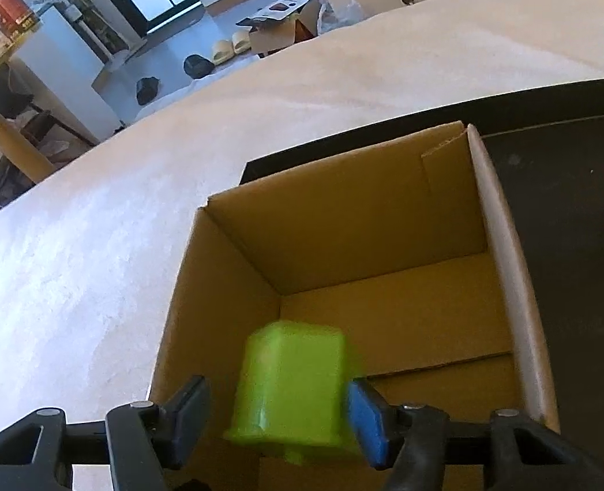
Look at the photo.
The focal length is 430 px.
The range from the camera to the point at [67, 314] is 38 centimetres.
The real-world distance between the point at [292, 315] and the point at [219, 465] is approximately 11 centimetres.
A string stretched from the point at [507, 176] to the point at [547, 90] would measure 7 centimetres.
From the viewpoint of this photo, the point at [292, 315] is 24 centimetres away.
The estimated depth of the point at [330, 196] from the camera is 20 centimetres.
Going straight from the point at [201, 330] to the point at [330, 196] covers 9 centimetres.
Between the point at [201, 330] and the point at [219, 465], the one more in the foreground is the point at [219, 465].
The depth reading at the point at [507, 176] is 25 centimetres.
